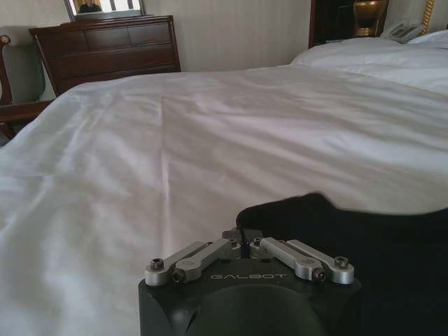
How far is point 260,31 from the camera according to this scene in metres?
3.052

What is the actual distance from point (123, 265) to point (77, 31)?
8.610 feet

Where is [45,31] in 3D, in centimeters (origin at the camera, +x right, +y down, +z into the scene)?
(-146.1, -114.7, 223.7)

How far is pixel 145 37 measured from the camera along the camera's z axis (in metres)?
2.418

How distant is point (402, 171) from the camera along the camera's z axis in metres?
0.407

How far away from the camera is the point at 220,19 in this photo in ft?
9.544

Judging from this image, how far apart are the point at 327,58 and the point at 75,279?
1.232 meters

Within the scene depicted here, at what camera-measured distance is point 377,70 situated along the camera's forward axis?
0.896 meters

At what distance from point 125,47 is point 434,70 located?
2.360m

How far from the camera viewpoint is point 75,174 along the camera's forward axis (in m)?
0.481

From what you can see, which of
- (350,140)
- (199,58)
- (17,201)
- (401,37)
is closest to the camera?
(17,201)

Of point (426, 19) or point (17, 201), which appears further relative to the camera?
point (426, 19)

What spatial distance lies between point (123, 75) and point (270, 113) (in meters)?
2.272

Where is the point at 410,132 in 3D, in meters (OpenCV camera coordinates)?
(0.320, -0.068, 0.470)

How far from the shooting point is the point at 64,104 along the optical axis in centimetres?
91.7

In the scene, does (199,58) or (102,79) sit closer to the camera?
(102,79)

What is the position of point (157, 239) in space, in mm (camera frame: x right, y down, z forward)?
(-75, 75, 308)

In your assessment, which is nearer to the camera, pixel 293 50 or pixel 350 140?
pixel 350 140

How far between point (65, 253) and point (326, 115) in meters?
0.535

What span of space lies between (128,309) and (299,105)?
0.575 m

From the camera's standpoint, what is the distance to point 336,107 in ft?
2.044

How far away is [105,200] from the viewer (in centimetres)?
39.6

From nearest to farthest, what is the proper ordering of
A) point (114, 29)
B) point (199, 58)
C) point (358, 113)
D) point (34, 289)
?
point (34, 289) → point (358, 113) → point (114, 29) → point (199, 58)
